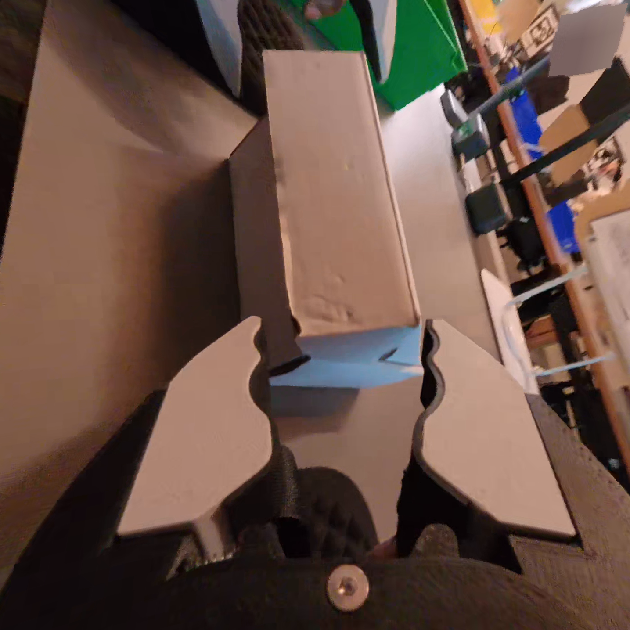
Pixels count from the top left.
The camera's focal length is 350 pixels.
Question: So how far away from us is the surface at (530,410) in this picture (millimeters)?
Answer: ~80 mm

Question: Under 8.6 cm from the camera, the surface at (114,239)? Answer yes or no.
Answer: no

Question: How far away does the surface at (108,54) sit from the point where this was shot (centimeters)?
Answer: ~21.4 cm

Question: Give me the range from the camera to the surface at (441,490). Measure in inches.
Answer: ~2.5 in

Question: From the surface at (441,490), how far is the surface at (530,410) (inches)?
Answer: ~1.3 in

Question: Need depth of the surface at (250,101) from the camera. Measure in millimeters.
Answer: ~280 mm

